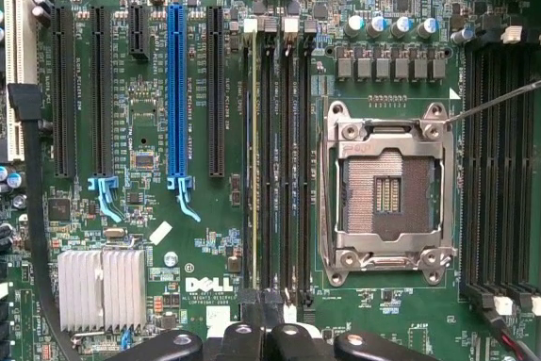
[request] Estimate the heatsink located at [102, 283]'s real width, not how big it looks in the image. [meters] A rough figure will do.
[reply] 0.04 meters
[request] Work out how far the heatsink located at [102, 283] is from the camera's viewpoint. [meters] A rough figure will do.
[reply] 0.20 meters
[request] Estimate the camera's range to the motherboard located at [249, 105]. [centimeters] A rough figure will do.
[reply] 20 centimeters
